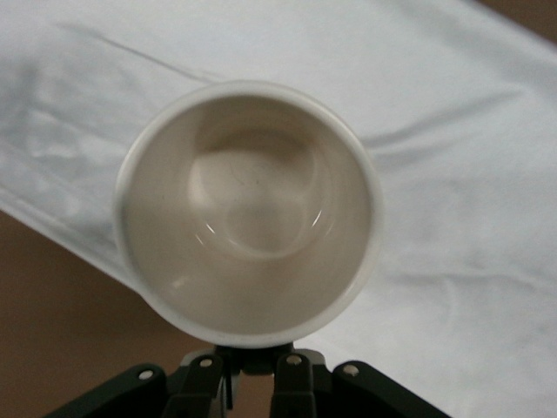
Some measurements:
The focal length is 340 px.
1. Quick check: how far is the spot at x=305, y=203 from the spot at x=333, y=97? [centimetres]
12.4 cm
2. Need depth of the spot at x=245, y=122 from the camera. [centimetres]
15.0 cm or so.
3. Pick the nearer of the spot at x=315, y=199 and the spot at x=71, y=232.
Going with the spot at x=315, y=199.
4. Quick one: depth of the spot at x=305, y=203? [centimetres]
Roughly 17.6 cm.
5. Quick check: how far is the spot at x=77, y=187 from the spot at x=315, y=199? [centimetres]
My estimate is 22.1 cm.
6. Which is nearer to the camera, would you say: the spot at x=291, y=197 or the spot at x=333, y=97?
That would be the spot at x=291, y=197.
